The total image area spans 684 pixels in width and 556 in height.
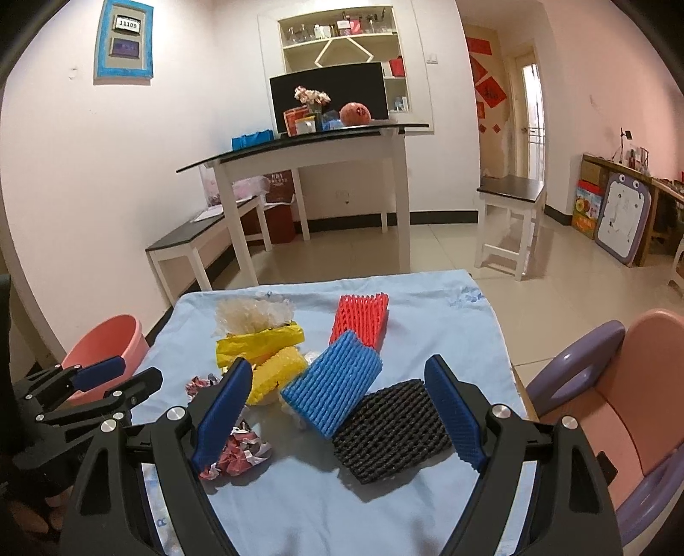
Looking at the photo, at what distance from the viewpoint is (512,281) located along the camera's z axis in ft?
3.954

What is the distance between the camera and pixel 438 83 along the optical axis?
1.386 meters

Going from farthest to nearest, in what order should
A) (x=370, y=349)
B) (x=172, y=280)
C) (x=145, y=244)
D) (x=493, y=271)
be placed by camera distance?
1. (x=493, y=271)
2. (x=172, y=280)
3. (x=145, y=244)
4. (x=370, y=349)

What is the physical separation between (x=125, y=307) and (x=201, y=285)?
0.399 metres

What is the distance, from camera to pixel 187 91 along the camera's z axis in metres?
1.123

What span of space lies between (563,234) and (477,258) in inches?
50.37

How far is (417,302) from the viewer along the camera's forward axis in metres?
0.350

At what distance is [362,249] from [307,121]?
95.3 centimetres

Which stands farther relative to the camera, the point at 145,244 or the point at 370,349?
the point at 145,244

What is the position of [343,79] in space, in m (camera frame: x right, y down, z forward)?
(0.019, -1.319, 1.247)

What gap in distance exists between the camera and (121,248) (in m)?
0.858

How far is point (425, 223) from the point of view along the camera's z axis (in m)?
2.004

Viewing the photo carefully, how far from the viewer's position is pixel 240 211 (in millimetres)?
1454

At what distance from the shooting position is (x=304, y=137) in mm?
625

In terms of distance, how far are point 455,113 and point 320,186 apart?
1.216m

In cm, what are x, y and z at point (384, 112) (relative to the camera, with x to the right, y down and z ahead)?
(27.5, -112.2, 136.3)

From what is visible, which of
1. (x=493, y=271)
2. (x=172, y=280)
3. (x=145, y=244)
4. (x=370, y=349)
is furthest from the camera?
(x=493, y=271)

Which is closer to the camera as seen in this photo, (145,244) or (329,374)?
(329,374)

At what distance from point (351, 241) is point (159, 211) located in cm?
128.7

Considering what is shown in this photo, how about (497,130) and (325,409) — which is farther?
(497,130)

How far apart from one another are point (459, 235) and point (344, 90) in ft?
4.214

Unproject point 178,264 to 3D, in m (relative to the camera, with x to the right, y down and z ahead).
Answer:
(-0.902, -0.146, 1.261)

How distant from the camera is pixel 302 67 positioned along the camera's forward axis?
144.6cm
